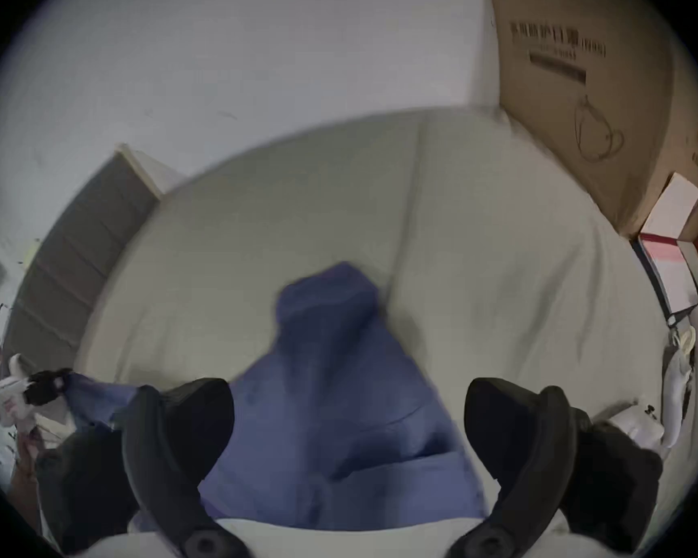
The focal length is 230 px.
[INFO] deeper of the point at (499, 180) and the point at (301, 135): the point at (301, 135)
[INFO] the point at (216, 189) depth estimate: 586 mm
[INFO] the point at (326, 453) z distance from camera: 160 mm
